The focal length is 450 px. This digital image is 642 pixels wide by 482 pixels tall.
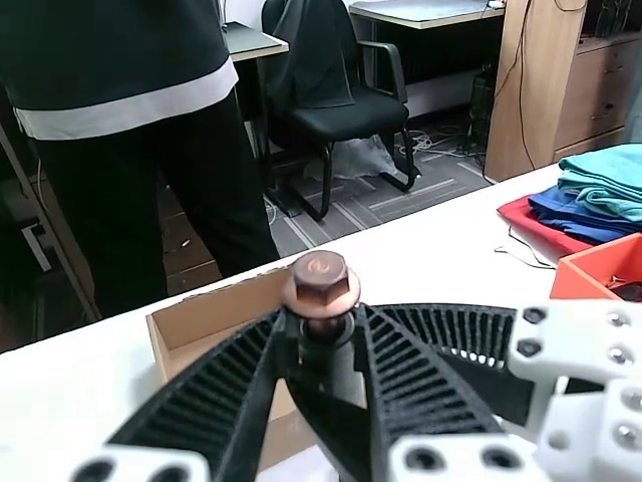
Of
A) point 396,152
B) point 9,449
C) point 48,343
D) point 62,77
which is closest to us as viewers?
point 9,449

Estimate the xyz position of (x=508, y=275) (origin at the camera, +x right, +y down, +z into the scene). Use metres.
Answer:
(0.196, 0.038, 0.477)

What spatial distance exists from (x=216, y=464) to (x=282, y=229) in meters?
1.661

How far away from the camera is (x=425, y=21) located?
1582 mm

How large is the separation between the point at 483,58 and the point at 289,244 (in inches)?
53.44

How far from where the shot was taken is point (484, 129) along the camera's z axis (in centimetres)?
205.0

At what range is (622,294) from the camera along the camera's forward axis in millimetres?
423

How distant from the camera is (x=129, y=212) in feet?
2.796

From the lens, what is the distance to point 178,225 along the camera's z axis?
1.202 metres

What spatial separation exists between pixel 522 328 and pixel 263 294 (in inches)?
13.32

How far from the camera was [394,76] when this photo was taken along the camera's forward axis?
1.709 meters

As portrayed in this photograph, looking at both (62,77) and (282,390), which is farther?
(62,77)

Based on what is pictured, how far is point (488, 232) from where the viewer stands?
0.542m

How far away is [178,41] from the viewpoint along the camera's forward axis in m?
0.686

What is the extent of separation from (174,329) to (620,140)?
6.497 feet

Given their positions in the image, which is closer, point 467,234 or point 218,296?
point 218,296

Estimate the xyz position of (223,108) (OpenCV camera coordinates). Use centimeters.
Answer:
(-17.7, -23.5, 81.6)

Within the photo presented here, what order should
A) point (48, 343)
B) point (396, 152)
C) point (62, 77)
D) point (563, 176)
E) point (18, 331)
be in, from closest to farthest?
point (48, 343)
point (563, 176)
point (62, 77)
point (18, 331)
point (396, 152)

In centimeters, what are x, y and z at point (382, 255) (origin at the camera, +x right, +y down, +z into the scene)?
(7.0, 1.8, 52.1)

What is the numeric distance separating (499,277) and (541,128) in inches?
55.61

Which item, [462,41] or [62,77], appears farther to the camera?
[462,41]

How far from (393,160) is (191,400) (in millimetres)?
1991

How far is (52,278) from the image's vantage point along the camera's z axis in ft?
5.252
